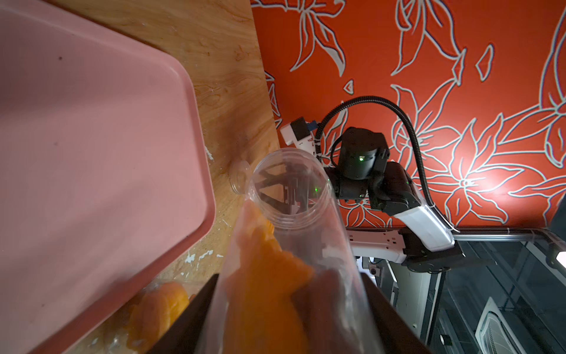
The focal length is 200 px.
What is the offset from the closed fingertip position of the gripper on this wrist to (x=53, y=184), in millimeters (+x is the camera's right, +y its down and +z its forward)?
(-166, -41, 46)

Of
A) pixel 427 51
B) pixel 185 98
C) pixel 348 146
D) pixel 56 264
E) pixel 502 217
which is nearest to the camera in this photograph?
pixel 56 264

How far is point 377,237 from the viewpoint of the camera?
1.772 ft

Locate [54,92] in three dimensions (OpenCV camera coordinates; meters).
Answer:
(-0.169, -0.054, 0.144)

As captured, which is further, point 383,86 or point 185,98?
point 383,86

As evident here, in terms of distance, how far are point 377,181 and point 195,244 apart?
0.31 m

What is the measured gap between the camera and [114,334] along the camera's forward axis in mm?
174

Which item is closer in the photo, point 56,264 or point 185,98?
point 56,264

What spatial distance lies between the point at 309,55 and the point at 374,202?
0.50 meters

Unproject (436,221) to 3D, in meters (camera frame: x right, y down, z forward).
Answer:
(0.304, 0.094, 0.400)

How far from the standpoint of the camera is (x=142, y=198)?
0.20 meters

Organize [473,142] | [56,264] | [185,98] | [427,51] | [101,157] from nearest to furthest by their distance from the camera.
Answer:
[56,264], [101,157], [185,98], [427,51], [473,142]

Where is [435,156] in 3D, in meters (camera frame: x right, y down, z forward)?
(0.531, -0.050, 0.704)

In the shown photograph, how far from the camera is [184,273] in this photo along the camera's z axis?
25.1cm

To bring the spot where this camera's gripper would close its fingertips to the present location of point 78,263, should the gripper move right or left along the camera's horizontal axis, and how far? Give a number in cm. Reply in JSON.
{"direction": "left", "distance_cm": 15.9}

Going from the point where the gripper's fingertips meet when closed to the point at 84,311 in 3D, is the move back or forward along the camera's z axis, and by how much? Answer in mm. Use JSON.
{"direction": "forward", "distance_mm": 57}

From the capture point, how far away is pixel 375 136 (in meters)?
0.33

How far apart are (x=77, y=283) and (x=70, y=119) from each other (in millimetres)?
116

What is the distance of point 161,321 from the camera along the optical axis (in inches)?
6.52

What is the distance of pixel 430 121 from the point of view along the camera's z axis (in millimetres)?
657

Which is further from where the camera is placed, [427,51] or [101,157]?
[427,51]

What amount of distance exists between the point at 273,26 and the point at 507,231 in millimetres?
1105

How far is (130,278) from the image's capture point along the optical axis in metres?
0.19

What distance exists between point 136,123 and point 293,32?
58.6cm

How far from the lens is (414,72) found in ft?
1.99

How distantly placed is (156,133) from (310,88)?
0.57 meters

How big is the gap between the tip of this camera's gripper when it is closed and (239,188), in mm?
324
